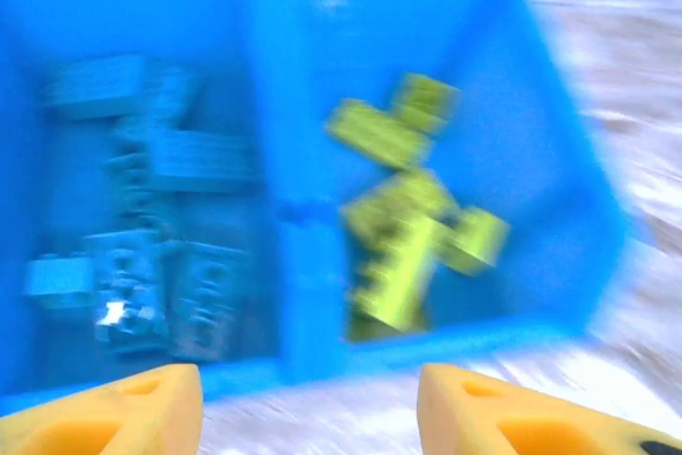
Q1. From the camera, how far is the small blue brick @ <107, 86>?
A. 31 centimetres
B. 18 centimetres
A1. A

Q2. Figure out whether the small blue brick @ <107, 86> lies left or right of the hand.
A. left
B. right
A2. A

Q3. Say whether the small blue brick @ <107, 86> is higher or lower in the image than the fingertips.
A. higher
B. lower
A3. A

